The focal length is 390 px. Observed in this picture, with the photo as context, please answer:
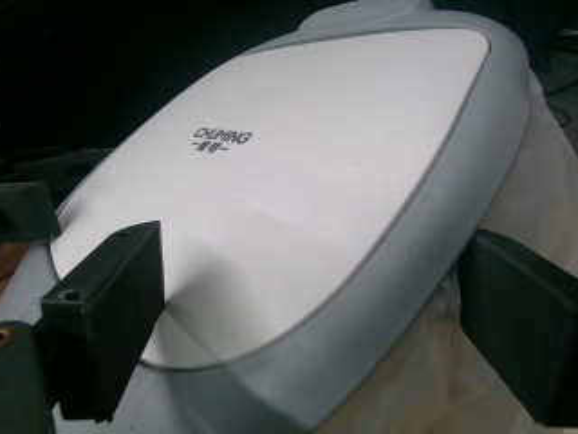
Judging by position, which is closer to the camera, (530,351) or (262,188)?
(530,351)

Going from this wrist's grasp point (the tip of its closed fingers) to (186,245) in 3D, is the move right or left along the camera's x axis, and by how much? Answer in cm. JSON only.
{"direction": "left", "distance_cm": 3.7}

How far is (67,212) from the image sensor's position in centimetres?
20.1

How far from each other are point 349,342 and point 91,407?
0.050 m

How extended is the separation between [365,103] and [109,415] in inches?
5.52

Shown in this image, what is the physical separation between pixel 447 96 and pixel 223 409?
11.5 cm

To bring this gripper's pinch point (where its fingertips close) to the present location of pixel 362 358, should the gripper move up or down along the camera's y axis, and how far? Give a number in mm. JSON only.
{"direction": "down", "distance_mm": 23}

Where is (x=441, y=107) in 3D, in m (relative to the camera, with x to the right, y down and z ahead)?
(0.048, -0.035, 0.127)

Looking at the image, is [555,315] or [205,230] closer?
[555,315]

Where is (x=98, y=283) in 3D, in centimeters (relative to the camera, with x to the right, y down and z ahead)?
(-3.4, 1.2, 6.7)

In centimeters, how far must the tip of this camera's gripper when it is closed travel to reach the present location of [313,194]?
1.7

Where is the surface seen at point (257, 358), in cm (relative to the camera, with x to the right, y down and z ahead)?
(-0.7, 3.0, 8.3)

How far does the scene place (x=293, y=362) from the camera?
81 millimetres

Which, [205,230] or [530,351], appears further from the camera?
[205,230]

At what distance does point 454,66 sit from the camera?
5.97 inches

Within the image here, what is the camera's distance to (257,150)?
169 millimetres

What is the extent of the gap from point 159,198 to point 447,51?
0.451 ft

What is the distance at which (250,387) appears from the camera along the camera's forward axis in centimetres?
8.0

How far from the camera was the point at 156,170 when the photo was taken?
0.630ft

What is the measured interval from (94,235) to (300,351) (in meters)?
0.130

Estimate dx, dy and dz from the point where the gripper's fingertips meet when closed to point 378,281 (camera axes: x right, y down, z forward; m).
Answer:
(0.017, 0.007, -0.026)

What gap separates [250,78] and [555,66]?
1.752 meters

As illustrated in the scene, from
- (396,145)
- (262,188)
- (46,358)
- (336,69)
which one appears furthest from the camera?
(336,69)

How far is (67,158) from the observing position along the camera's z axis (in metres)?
0.231

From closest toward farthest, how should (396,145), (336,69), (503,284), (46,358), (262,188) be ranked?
1. (46,358)
2. (503,284)
3. (396,145)
4. (262,188)
5. (336,69)

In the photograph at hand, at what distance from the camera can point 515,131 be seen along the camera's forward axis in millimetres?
110

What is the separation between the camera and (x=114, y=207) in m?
0.184
